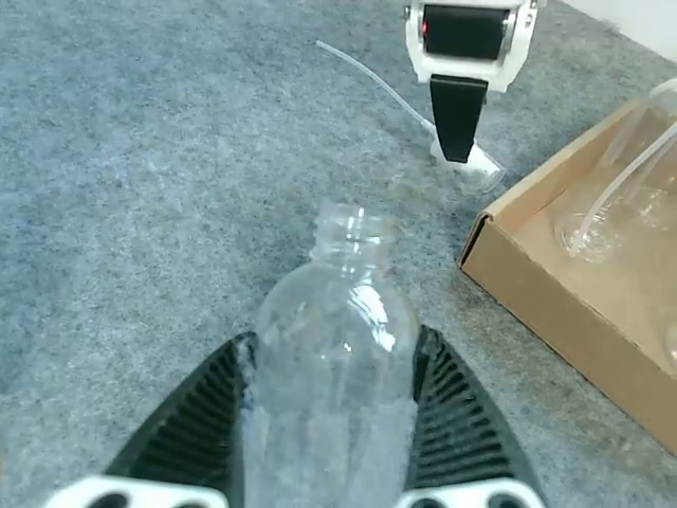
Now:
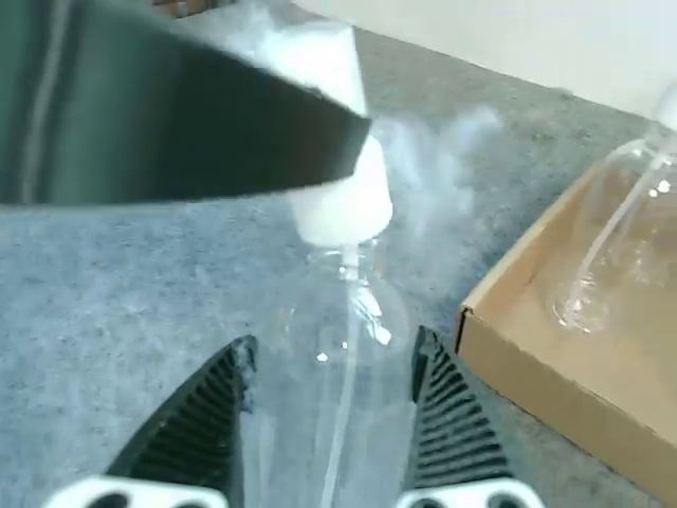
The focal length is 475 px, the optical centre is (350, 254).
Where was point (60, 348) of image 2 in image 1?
[74, 193]
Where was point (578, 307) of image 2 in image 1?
[585, 238]
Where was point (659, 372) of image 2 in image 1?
[649, 307]
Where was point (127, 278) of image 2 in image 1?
[144, 137]
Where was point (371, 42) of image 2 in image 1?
out of view
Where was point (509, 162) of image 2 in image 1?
[543, 89]
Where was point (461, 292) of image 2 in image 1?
[477, 206]
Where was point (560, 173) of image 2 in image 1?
[591, 108]
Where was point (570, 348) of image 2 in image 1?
[571, 273]
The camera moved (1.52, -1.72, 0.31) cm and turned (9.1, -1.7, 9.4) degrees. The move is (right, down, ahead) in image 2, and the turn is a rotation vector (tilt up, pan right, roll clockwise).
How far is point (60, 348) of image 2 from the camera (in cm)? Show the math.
In image 1: (74, 193)
Lens distortion: small
With the camera's turn undone = (74, 193) rotated by (-9.1, 1.7, -9.4) degrees = (93, 313)
Parallax in y = 313 - 348 = -35 px
Pixels from centre = 313 - 254 = 59 px
Depth = (focal length * move down - pixels from centre * move ahead) / parallax = (475 * (-1.72) - 59 * 0.31) / (-35) = (-817 - 18.29) / (-35) = -835.29 / (-35) = 23.9 cm
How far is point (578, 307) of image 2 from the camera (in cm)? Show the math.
In image 1: (585, 238)
Lens distortion: small
With the camera's turn undone = (585, 238) rotated by (-9.1, 1.7, -9.4) degrees = (603, 274)
Parallax in y = 274 - 307 = -33 px
Pixels from centre = 274 - 254 = 20 px
Depth = (focal length * move down - pixels from centre * move ahead) / parallax = (475 * (-1.72) - 20 * 0.31) / (-33) = (-817 - 6.2) / (-33) = -823.2 / (-33) = 24.9 cm
